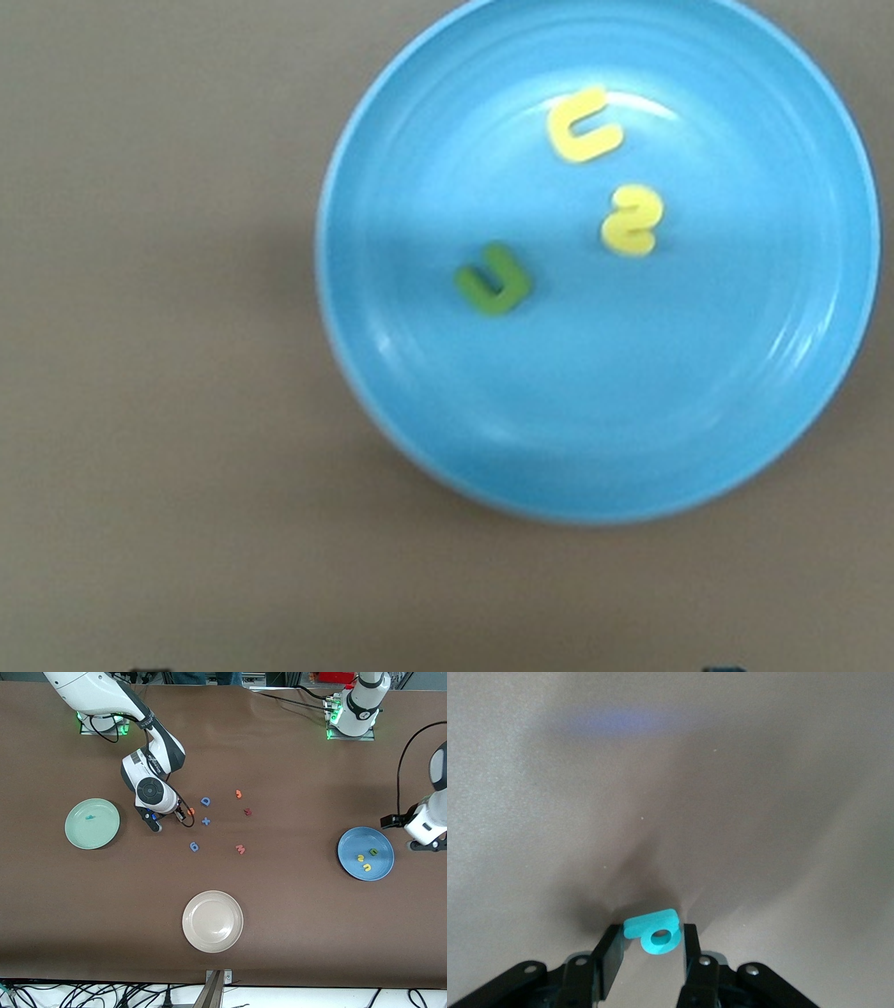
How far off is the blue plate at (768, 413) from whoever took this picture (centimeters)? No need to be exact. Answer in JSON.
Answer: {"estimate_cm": 33}
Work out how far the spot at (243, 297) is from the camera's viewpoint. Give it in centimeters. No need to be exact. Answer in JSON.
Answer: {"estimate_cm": 35}
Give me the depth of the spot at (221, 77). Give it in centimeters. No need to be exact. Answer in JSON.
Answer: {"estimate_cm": 33}
